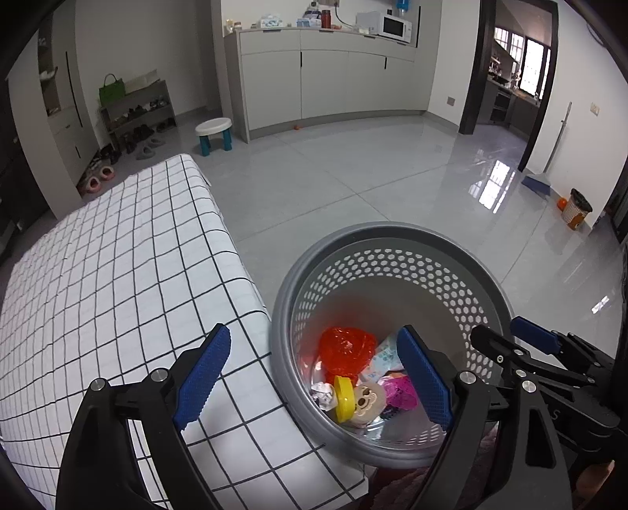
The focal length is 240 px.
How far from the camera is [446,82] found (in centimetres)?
171.2

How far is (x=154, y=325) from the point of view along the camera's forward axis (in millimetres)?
215

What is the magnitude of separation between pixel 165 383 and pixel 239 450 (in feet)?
0.468

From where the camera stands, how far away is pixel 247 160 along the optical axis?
133.5cm

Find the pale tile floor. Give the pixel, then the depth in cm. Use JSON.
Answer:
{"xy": [393, 177], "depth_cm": 120.8}

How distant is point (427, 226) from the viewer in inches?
37.87

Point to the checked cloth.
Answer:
(98,275)

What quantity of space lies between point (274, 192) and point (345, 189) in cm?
34.1

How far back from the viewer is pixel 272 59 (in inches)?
43.67

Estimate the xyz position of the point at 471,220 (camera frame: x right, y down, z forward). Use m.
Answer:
(0.784, -0.210, 1.007)

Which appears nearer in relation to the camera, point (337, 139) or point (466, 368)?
point (466, 368)

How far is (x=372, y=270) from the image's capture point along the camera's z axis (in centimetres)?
32.8

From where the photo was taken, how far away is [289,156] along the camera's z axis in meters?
1.348

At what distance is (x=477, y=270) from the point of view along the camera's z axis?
24.6 centimetres

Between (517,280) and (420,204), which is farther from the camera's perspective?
(420,204)

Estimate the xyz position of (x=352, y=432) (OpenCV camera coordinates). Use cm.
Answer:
(6.5, 28.8, 33.3)

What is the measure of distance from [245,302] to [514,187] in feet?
6.635

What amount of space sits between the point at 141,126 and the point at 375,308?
115.93 inches
